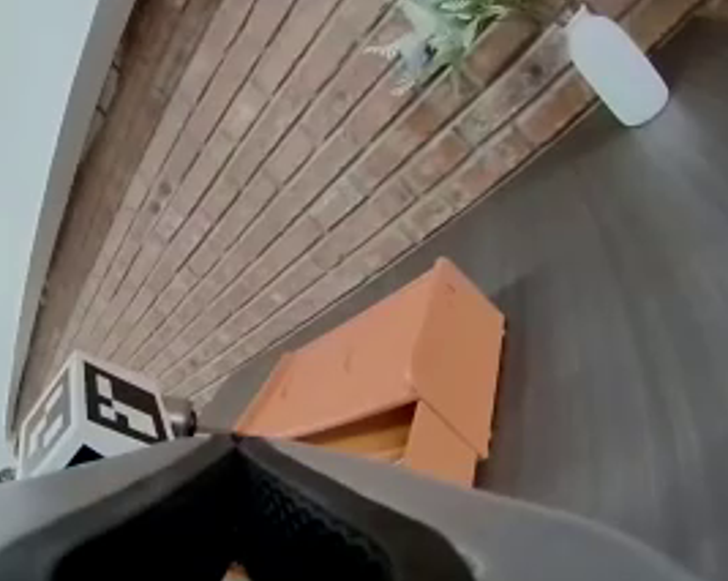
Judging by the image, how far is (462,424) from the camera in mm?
271

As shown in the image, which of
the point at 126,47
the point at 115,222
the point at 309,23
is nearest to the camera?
the point at 309,23

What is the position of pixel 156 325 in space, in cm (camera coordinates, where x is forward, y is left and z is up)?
(113.7, 61.5, -11.9)

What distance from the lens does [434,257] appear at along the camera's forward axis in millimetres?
634

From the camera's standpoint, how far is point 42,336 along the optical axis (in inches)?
61.15

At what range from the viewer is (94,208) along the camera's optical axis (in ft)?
3.062

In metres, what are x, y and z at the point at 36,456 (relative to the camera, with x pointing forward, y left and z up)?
(0.151, 0.149, -0.086)

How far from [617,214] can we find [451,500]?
350 millimetres

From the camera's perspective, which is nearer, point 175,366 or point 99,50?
point 99,50

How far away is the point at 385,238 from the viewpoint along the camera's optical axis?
2.420 ft

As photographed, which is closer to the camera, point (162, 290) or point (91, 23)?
point (91, 23)

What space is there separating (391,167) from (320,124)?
137 millimetres

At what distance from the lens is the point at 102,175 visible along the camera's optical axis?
0.859 metres

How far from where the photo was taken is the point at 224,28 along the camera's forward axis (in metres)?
0.584

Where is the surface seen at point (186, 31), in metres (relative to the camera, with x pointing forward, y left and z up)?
(0.601, 0.294, 0.466)

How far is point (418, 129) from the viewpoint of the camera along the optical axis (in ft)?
2.018

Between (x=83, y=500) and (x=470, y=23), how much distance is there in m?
0.441

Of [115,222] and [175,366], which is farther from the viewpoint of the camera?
[175,366]

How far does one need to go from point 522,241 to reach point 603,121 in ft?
0.643

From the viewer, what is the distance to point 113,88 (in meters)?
0.703

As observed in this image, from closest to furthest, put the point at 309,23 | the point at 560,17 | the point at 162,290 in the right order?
the point at 560,17, the point at 309,23, the point at 162,290

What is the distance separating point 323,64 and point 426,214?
0.293 meters

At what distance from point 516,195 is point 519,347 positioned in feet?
0.947
